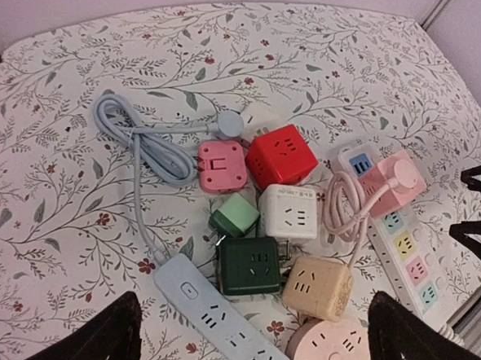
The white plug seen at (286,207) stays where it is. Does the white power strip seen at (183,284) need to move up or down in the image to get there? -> up
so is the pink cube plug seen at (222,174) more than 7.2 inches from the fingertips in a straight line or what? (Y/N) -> Y
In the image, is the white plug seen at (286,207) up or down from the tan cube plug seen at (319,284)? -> up
